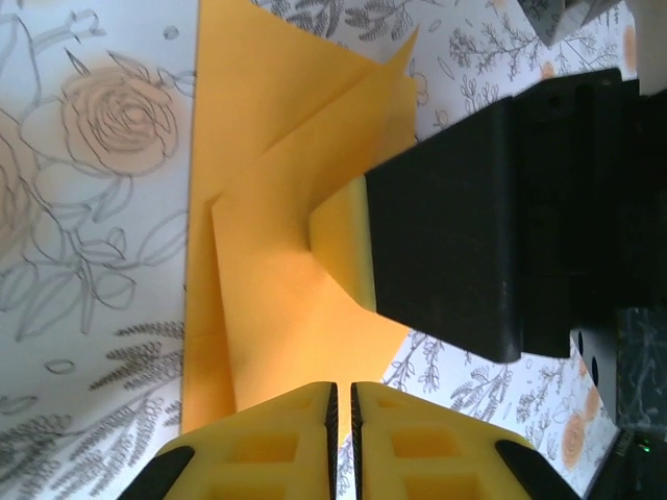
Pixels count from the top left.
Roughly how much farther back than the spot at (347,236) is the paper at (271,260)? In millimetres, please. 20 millimetres.
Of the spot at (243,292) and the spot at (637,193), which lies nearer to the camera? The spot at (637,193).
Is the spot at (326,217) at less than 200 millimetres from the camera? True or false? True.
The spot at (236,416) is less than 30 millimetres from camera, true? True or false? False.
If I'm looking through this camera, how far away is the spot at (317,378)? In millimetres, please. 141 millimetres.
